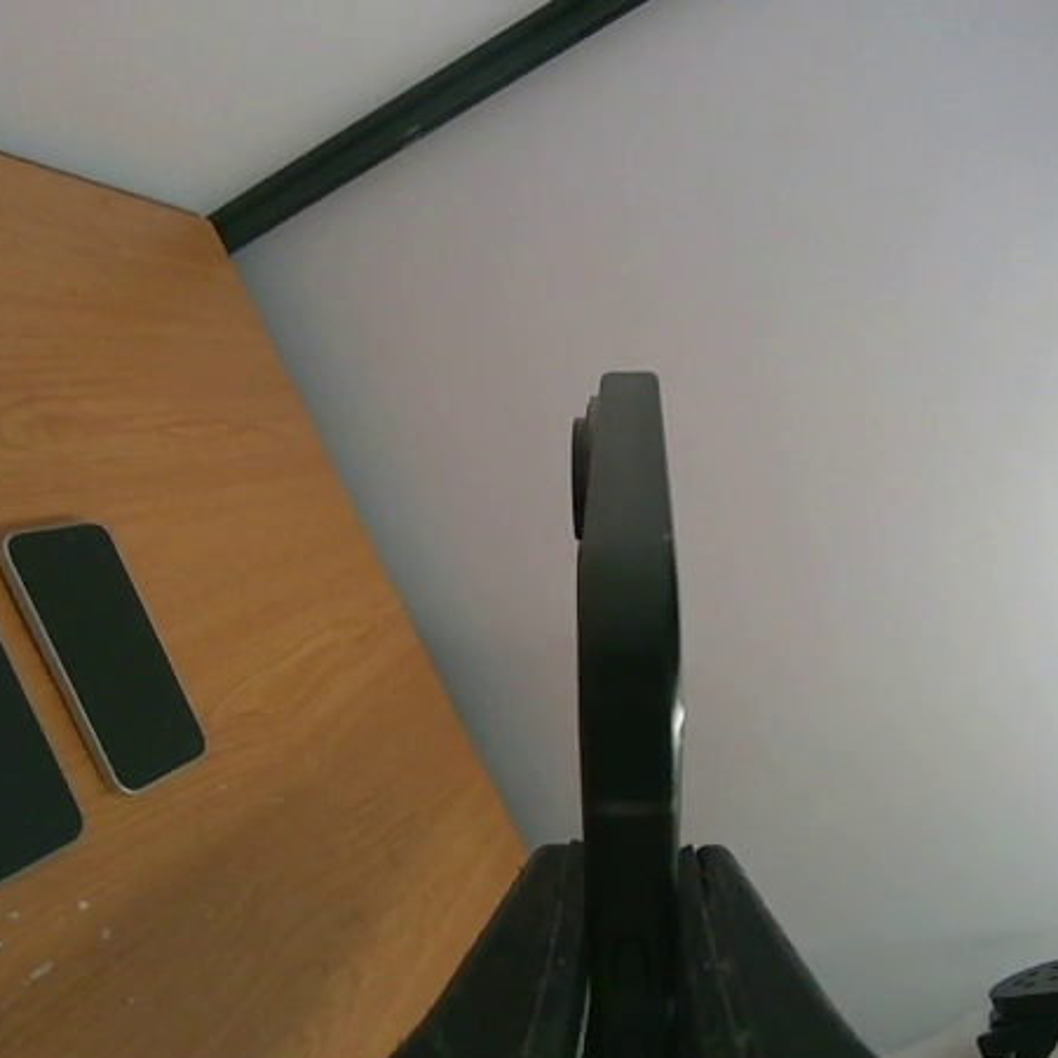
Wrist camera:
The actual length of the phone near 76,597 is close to 145 millimetres.
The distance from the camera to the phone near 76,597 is 480 millimetres.
